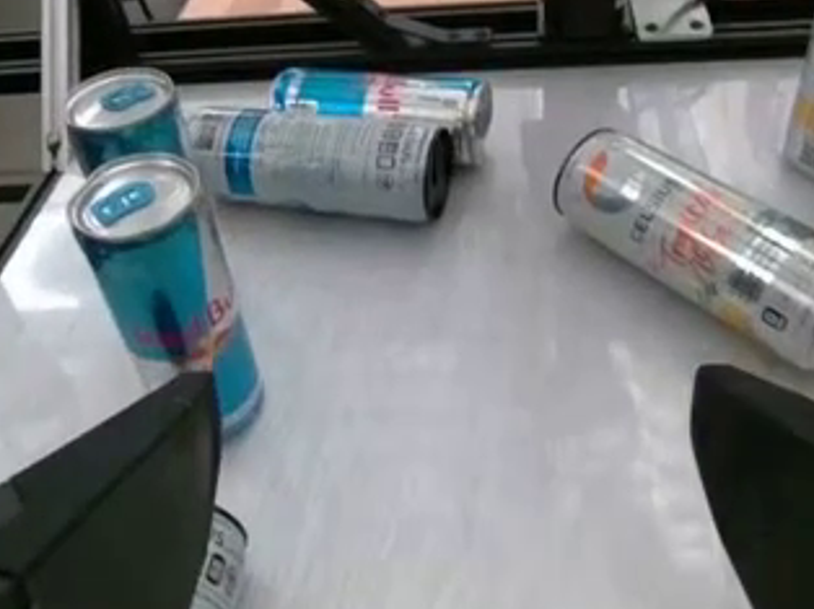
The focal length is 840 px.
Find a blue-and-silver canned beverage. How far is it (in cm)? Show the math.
Position in the image: (138, 211)
Endpoints: (115, 320), (228, 275)
Size in pixels = sqrt((228 - 115)^2 + (320 - 275)^2) = 122 px
Real size ≈ 4.9 cm
Depth = focal length * real size / size in pixels = 840 * 4.9 / 122 = 33.7 cm
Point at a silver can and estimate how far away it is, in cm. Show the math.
Position in the image: (797, 291)
Endpoints: (687, 299), (743, 194)
Size in pixels = sqrt((743 - 687)^2 + (299 - 194)^2) = 119 px
Real size ≈ 5.5 cm
Depth = focal length * real size / size in pixels = 840 * 5.5 / 119 = 38.8 cm
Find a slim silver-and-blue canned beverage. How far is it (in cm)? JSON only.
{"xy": [449, 99], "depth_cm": 49.1}
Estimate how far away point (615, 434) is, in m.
0.375
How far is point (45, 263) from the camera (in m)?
0.517
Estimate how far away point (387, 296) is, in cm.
45.7
